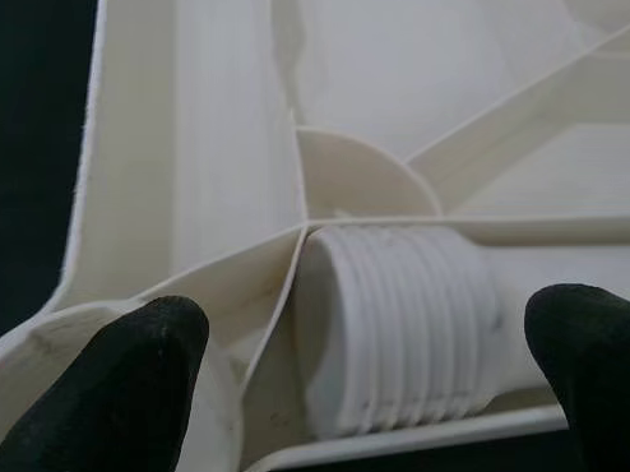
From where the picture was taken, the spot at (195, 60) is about 22.3 cm away.
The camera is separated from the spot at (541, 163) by 21.8 cm.
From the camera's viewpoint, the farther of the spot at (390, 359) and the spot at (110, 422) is the spot at (390, 359).
